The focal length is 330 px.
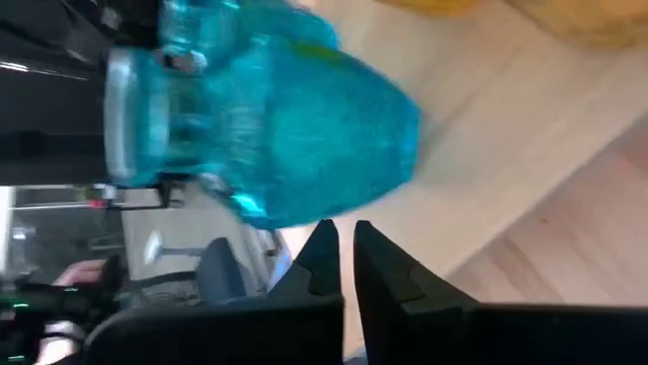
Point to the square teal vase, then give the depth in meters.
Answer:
(273, 132), 0.109 meters

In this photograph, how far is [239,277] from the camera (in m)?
1.516

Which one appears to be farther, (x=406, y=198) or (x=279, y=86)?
(x=406, y=198)

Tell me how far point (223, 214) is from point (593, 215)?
2.737 metres

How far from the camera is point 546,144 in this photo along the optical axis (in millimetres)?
121

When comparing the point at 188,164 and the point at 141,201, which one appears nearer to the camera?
the point at 188,164

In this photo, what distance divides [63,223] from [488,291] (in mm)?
4675

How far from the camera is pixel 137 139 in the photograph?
103mm

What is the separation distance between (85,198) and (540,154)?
4400mm

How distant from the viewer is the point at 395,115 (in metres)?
0.146

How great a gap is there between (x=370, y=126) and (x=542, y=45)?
0.228 feet

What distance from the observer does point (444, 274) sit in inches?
6.13

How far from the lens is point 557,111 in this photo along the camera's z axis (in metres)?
0.118

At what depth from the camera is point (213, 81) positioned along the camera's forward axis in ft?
0.349

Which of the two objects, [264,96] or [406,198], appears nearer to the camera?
[264,96]

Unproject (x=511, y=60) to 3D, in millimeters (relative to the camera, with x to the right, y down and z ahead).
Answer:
(75, -48, 130)

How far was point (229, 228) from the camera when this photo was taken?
2650 millimetres

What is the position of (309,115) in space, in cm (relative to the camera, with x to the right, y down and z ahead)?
(-0.5, -2.3, 11.5)
